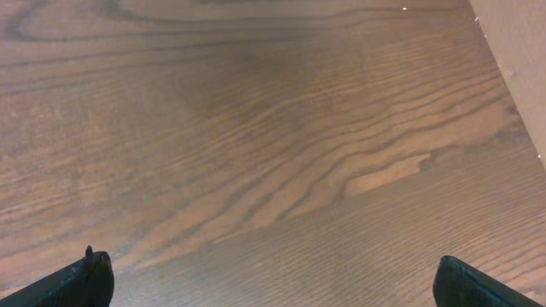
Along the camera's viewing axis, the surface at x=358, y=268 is 340 mm out.
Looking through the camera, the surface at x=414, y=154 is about 387 mm away.
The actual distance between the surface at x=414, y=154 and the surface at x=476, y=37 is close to 209 mm.
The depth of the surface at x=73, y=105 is 320 mm.
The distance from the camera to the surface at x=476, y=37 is 453 mm.
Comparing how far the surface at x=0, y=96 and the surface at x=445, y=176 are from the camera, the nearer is the surface at x=0, y=96.
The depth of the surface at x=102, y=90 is 329 mm.
